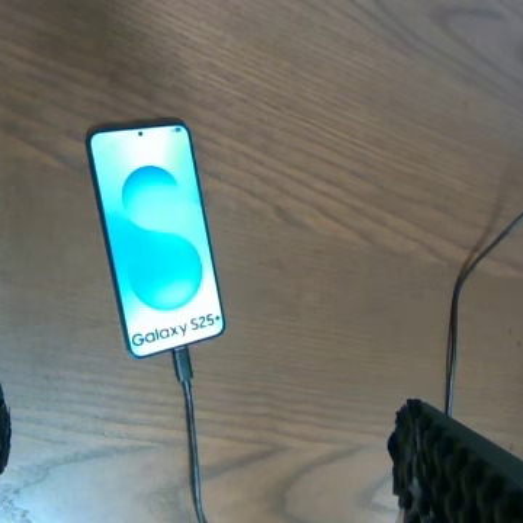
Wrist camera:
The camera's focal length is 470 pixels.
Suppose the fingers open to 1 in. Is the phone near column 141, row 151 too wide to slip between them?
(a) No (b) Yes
b

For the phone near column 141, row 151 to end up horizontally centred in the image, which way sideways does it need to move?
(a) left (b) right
b

